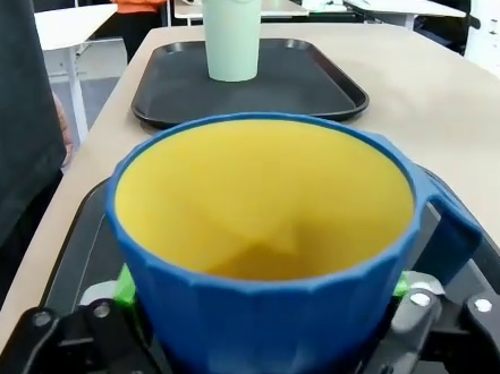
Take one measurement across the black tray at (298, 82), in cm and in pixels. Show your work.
Physical size ≈ 25.9 cm
Opposite edges: (139, 86), (348, 77)
Size in the image = √((348 − 139)² + (86 − 77)²) = 209 px
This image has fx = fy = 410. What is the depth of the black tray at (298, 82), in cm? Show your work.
Distance from the camera = focal length × physical size / size in the image = 410 × 25.9 / 209 = 50.8 cm
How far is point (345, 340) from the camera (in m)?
0.080
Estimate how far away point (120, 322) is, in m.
0.089
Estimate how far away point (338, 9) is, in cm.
179.8
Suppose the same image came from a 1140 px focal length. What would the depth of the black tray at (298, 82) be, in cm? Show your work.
Distance from the camera = focal length × physical size / size in the image = 1140 × 25.9 / 209 = 141.3 cm
